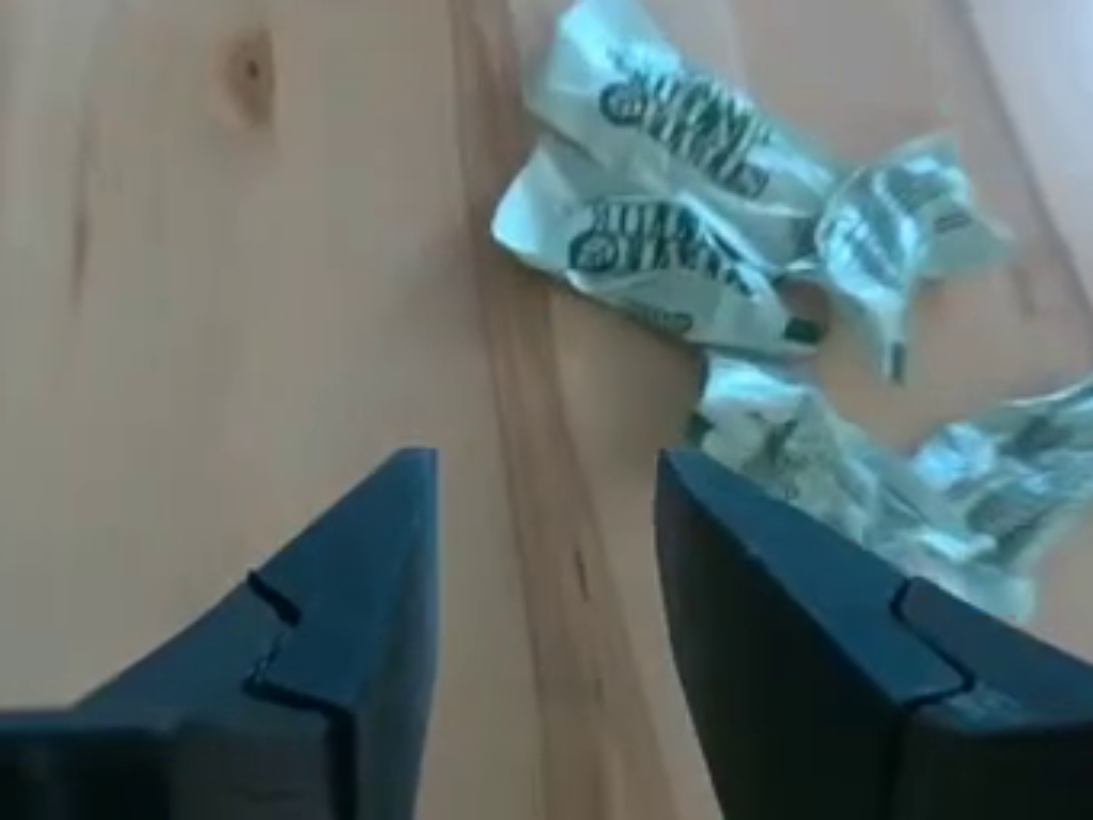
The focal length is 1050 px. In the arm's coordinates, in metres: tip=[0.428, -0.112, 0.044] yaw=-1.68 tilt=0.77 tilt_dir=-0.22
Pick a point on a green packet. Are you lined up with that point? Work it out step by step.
Green packet: pixel (639, 248)
Where the gripper would land, going straight down: (505, 586)
Offset right in the picture ~ 0.021 m
Offset up in the picture ~ 0.052 m
Picture right, in the arm's axes = (cos(yaw), sin(yaw)) = (cos(-1.68), sin(-1.68)) = (-0.109, -0.994)
Picture up, in the arm's axes = (-sin(yaw), cos(yaw)) = (0.994, -0.109)
Move = offset right * picture right + offset up * picture up = 0.021 * (-0.109, -0.994) + 0.052 * (0.994, -0.109) = (0.049, -0.027) m
Target = tip + move = (0.428, -0.112) + (0.049, -0.027) = (0.477, -0.139) m
Distance to move = sqrt(0.049**2 + (-0.027)**2) = 0.056 m
Lined up (within 0.02 m)? 0.056 >= 0.02, so no
